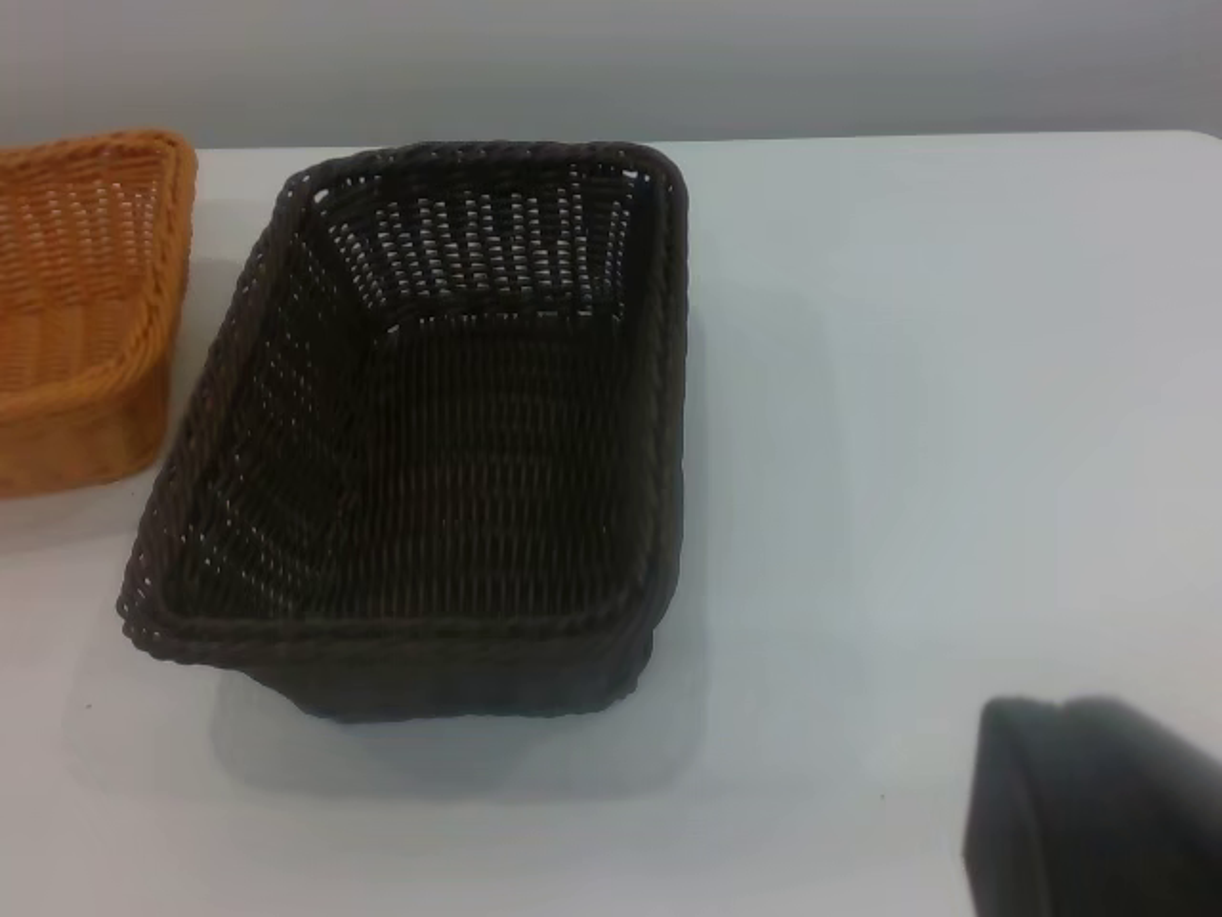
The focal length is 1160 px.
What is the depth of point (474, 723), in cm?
45.7
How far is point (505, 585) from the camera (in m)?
0.493
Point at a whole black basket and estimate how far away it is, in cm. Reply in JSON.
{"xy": [440, 440], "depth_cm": 54.7}
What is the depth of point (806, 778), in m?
0.435
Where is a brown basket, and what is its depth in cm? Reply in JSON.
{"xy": [79, 287], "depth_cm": 61.3}
